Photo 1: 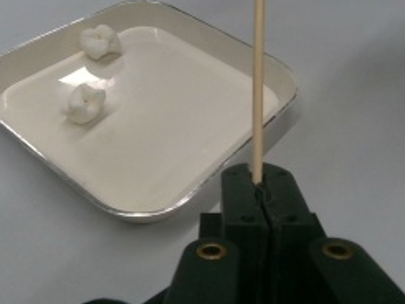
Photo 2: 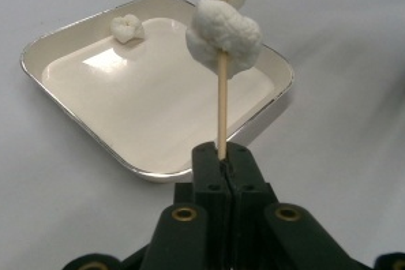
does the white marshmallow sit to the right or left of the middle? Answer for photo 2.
left
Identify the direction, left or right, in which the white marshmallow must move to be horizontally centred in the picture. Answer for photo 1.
right
